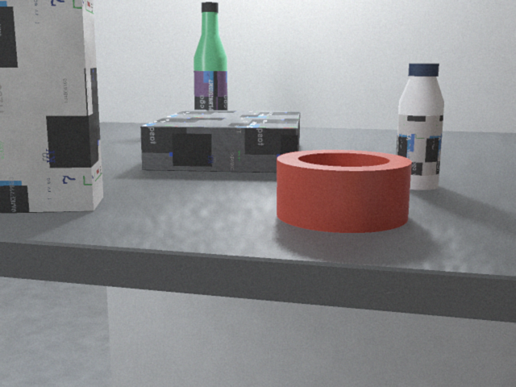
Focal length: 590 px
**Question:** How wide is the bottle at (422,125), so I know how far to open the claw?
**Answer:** About 4.4 centimeters.

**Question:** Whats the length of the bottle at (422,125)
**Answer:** Estimated 12.6 centimeters.

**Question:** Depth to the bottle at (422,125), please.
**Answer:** Roughly 58.9 centimeters.

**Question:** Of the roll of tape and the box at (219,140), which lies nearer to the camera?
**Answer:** The roll of tape is in front.

